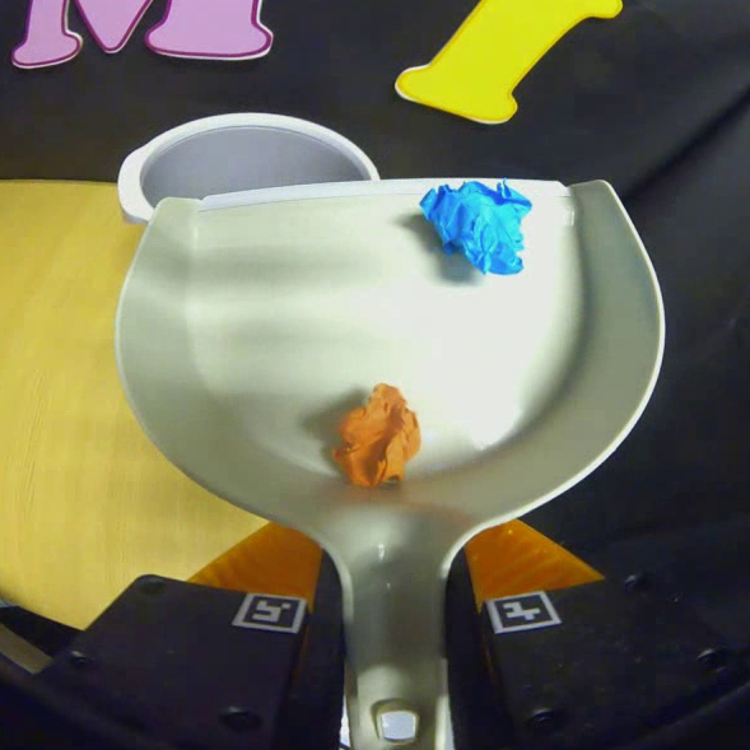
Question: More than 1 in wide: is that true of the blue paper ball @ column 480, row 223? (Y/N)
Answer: Y

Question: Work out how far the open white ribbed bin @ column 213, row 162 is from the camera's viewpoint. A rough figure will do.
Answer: 15 in

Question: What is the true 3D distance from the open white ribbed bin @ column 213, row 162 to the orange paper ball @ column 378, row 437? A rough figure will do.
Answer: 16 in

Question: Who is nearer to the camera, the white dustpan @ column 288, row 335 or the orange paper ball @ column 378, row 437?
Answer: the orange paper ball

